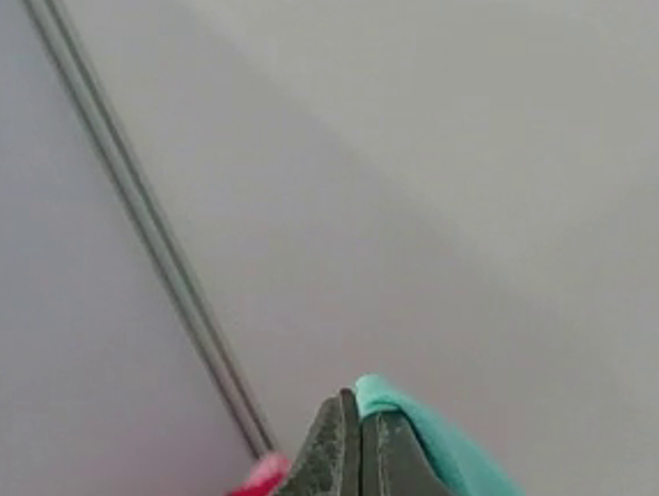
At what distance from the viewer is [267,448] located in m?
1.16

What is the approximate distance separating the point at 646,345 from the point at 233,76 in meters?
0.46

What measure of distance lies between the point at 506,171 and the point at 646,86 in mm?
144

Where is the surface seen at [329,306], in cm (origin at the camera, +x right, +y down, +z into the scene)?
(0.1, 6.4, 96.4)

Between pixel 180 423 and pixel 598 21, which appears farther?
pixel 180 423

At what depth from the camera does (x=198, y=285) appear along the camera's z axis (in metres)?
1.08

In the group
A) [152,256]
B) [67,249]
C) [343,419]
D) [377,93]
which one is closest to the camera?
[343,419]

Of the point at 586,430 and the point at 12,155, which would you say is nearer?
the point at 586,430

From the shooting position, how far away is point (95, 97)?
100.0 cm

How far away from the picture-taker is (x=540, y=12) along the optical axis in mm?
660

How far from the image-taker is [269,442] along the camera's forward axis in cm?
116.0

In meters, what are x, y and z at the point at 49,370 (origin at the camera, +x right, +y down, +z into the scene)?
(-0.295, 0.131, 0.957)

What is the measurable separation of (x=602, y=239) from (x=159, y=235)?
52.9cm

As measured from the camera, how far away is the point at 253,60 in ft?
2.80

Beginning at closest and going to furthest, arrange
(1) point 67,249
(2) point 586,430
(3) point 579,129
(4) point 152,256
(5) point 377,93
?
(3) point 579,129 → (5) point 377,93 → (2) point 586,430 → (1) point 67,249 → (4) point 152,256

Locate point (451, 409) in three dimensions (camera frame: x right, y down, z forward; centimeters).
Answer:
(12.9, 17.1, 93.6)

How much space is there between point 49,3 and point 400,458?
94.9 centimetres

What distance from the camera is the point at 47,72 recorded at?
0.97m

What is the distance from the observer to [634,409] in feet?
2.60

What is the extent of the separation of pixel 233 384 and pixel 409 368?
0.905 feet

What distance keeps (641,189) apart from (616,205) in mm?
27

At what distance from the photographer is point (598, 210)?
0.71m
